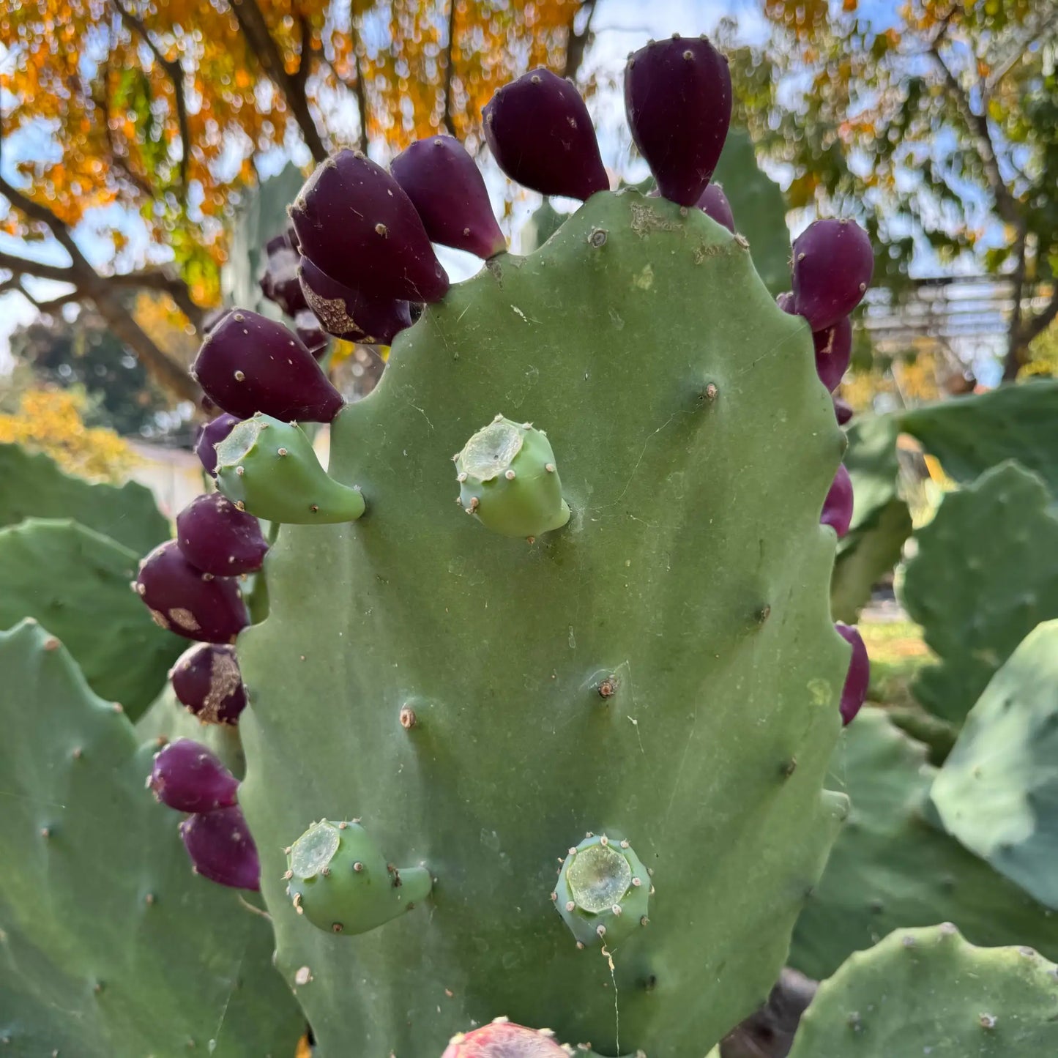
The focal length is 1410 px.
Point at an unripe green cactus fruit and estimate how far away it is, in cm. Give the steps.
Pixel: (280, 475)
Opposite edges: (221, 441), (356, 518)
Span in pixels = √((356 - 221)² + (518 - 441)²) = 155 px
Physical span ≈ 5.3 cm
Depth = focal length × physical span / span in pixels = 1410 × 5.3 / 155 = 48.2 cm
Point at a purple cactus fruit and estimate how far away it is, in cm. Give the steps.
Pixel: (679, 111)
Opposite edges: (675, 37), (684, 204)
Span in pixels = √((684 - 675)² + (204 - 37)²) = 167 px
Physical span ≈ 6.3 cm
Depth = focal length × physical span / span in pixels = 1410 × 6.3 / 167 = 53.2 cm
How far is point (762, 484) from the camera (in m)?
0.558
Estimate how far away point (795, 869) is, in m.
0.602
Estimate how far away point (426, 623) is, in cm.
53.3
